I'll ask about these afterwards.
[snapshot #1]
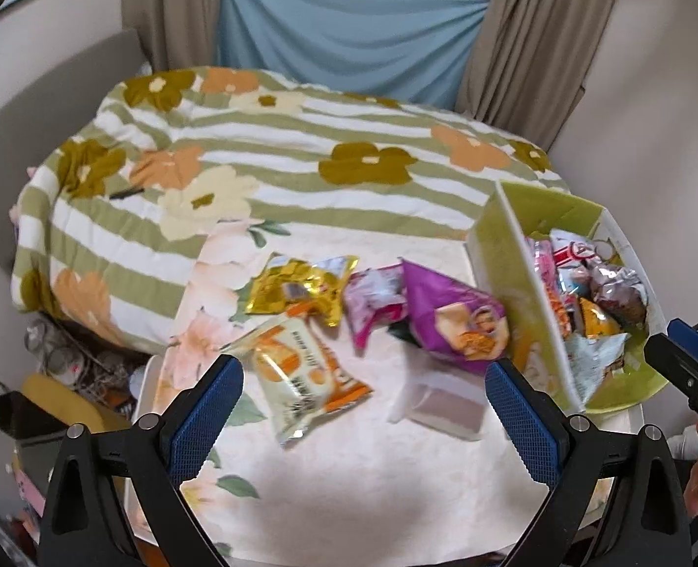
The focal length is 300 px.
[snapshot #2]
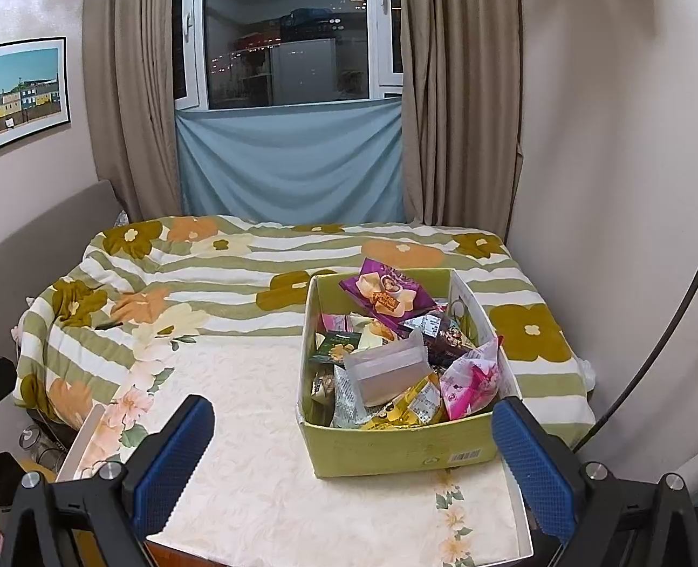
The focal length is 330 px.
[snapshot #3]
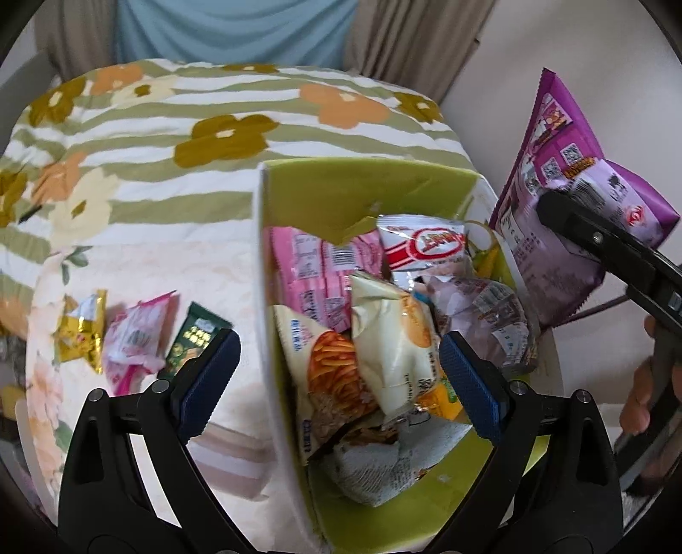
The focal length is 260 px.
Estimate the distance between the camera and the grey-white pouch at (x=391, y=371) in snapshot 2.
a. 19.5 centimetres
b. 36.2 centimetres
b.
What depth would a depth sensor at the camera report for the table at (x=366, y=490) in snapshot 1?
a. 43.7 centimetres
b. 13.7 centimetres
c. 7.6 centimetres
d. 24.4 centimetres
d.
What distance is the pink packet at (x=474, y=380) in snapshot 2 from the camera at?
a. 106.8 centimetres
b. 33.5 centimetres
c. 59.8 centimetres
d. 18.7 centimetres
b.
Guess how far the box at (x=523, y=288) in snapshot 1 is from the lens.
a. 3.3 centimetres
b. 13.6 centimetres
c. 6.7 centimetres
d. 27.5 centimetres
d.
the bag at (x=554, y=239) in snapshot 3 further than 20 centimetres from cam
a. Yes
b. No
b.
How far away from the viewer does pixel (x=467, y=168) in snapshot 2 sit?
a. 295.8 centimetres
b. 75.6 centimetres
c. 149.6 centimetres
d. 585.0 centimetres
c.
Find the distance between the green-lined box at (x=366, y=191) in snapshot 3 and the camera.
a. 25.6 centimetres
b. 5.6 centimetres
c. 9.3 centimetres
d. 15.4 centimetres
a.
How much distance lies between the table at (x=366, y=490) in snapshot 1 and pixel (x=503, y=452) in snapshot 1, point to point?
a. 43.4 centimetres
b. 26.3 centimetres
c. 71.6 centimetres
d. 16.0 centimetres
d.
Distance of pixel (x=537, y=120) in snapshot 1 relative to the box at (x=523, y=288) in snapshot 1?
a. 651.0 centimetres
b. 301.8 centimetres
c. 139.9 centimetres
c.
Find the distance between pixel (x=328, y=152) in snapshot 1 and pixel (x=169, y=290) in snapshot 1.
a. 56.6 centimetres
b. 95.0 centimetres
a.
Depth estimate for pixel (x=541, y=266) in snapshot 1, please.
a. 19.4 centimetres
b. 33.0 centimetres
b.
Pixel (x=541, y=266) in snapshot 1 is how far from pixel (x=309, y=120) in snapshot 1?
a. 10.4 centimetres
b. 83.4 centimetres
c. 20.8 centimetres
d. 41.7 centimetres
b.
